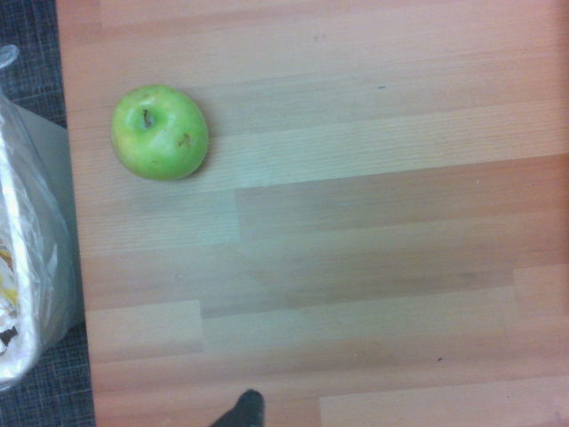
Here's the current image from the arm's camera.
The yellow-green apple at (160, 132) and the point at (336, 41) are 15 cm apart.
In this image, the depth of the yellow-green apple at (160, 132) is roughly 36 cm.
The segment joining the point at (410, 321) and the point at (350, 298) has a length of 5 cm.
In the real scene, the point at (378, 44) and the point at (316, 311) are separated by 21 cm, point to point.
The distance between the lens and the point at (350, 298) is 40 cm.
